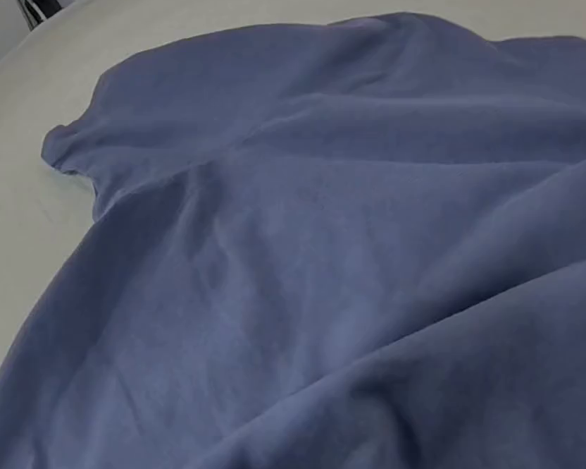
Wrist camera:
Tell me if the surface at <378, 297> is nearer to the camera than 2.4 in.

No

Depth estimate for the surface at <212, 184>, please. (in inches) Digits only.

8.3

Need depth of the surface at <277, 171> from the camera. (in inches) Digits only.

8.1

